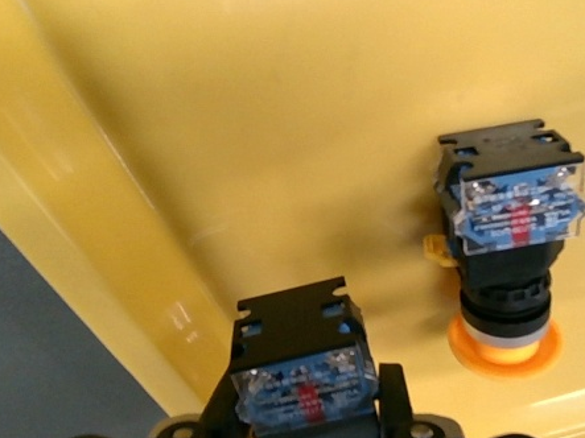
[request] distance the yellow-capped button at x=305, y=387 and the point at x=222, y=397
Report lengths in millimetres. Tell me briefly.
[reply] Roughly 29 millimetres in a straight line.
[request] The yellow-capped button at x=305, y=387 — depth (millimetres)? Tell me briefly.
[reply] About 123 millimetres from the camera.
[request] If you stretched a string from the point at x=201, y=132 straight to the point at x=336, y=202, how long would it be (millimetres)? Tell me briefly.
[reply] roughly 47 millimetres
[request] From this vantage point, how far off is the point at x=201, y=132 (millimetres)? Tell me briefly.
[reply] About 150 millimetres.
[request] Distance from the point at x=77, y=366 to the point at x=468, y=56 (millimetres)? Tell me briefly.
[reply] Just about 185 millimetres.
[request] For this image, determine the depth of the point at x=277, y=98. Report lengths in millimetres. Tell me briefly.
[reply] I'd estimate 144 millimetres.
